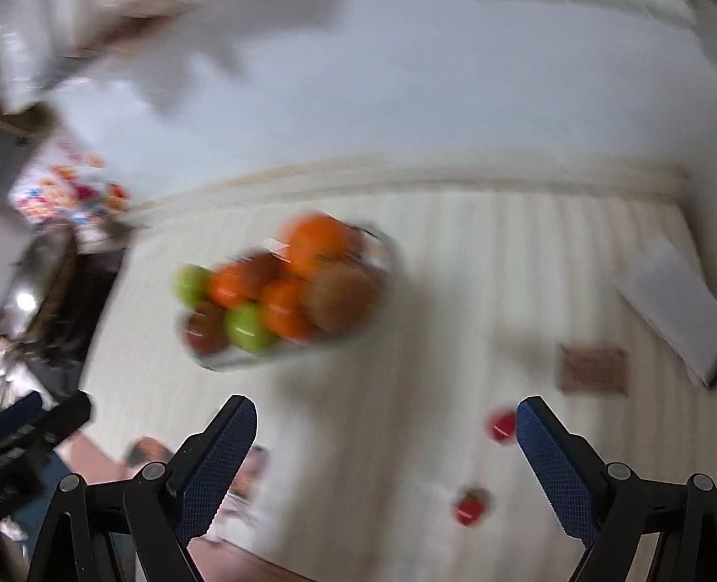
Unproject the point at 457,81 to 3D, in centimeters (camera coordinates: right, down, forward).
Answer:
(9.8, -21.9, 29.6)

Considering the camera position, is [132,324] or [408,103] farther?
[132,324]

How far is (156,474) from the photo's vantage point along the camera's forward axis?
67 millimetres

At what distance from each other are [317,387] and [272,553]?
0.193 meters

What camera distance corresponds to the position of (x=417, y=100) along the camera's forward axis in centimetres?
33.0

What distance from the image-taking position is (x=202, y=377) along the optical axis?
405mm

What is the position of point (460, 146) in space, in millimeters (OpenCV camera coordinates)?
(120, -176, 372)

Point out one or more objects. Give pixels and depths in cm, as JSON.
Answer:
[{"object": "white paper", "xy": [674, 311], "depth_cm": 23.7}, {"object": "brown card", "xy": [594, 369], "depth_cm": 25.9}]

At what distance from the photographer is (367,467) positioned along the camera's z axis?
29.0 cm

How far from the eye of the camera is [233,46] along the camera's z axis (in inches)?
11.54

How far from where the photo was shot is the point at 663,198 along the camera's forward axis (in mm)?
304

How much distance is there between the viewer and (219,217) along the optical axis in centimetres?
55.7

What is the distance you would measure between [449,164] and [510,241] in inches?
4.74

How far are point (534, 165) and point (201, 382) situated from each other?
1.626ft

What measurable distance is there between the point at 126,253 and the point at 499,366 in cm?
76.2

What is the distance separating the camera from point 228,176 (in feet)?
1.671

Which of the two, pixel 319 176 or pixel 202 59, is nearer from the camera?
pixel 202 59

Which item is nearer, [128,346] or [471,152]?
[471,152]
